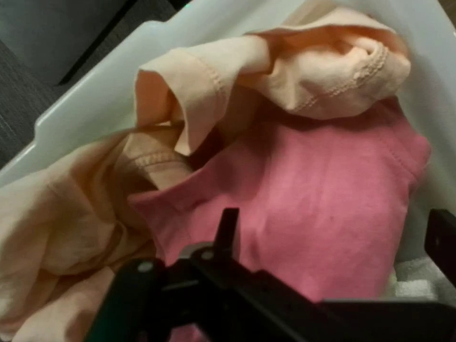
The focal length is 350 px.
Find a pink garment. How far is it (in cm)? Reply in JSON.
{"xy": [317, 177], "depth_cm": 16.4}
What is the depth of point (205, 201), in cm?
18.2
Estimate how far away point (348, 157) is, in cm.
16.5
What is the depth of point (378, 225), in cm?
16.2
